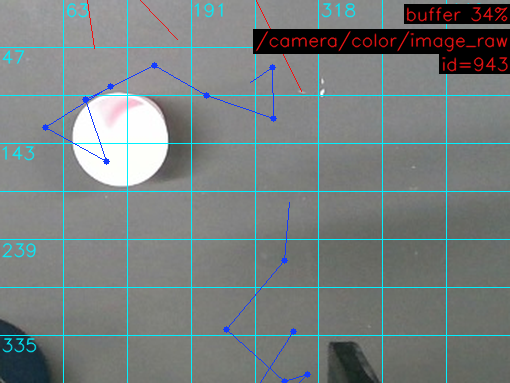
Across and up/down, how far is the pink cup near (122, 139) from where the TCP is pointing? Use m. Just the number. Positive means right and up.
[-0.06, +0.06]

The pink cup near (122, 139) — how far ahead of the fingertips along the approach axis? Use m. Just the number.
0.34

